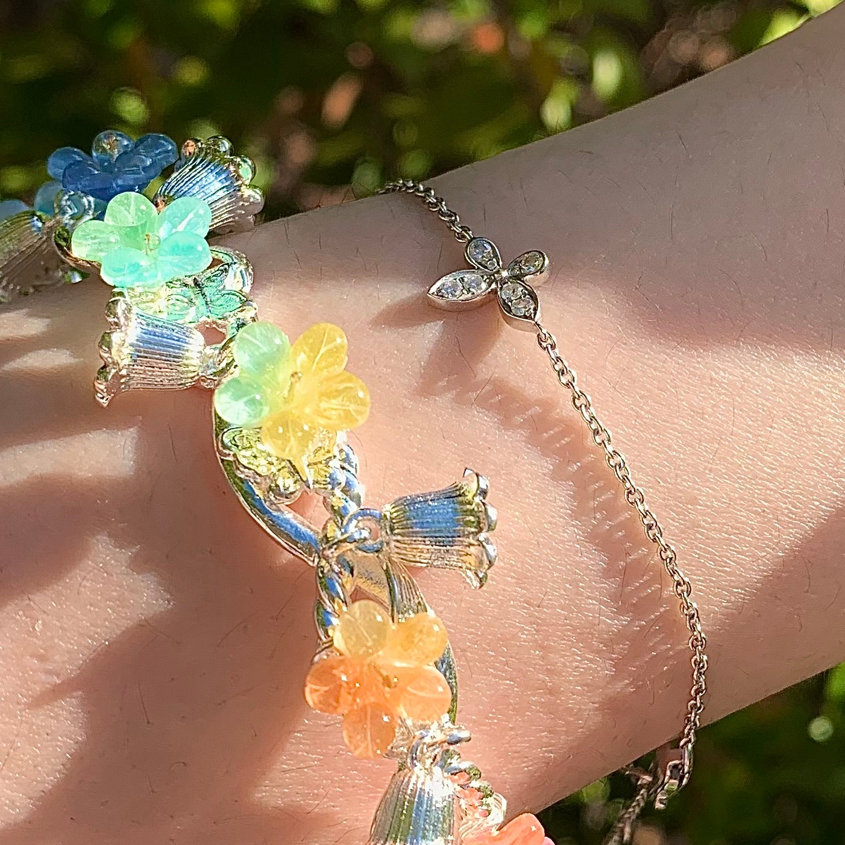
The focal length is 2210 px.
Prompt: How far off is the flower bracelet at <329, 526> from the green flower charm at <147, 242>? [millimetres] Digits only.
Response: 27

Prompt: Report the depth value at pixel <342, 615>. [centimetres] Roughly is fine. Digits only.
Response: 17

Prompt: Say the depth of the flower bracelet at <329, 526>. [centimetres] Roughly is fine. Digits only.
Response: 17

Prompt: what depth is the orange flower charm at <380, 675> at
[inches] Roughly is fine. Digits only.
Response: 6

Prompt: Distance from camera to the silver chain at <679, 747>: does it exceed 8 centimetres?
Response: yep

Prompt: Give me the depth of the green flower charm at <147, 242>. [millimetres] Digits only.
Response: 172

